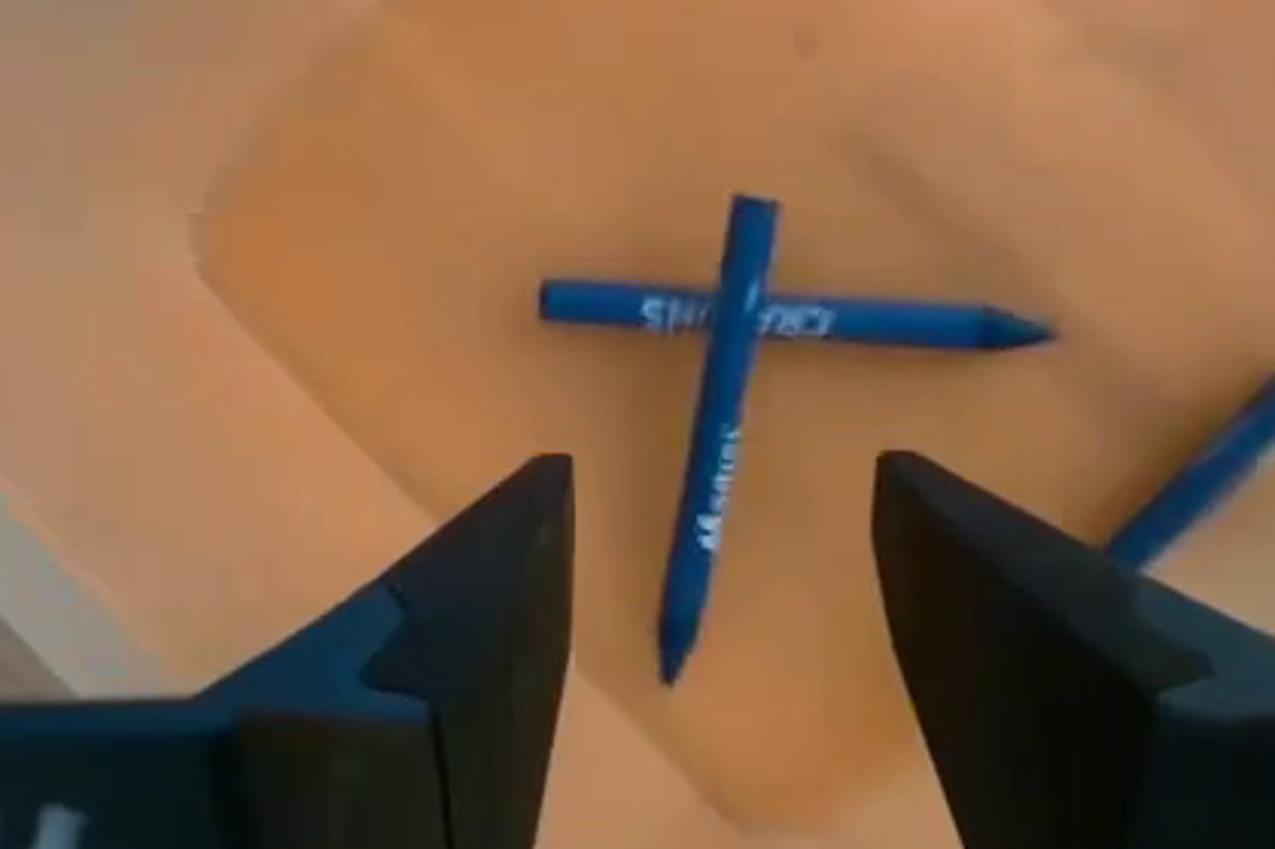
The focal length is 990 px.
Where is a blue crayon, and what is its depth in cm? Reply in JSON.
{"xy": [756, 214], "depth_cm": 16.8}
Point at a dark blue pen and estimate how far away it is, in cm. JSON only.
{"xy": [661, 308], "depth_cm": 17.1}
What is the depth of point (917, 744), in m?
0.178
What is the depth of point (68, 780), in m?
0.036
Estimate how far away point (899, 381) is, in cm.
17.5
